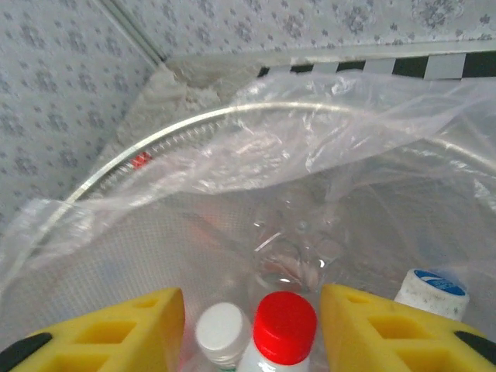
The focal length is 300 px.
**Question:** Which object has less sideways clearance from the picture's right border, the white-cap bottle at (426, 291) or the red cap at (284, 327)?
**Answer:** the white-cap bottle

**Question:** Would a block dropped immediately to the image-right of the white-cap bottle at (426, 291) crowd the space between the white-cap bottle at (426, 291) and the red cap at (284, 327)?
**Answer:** no

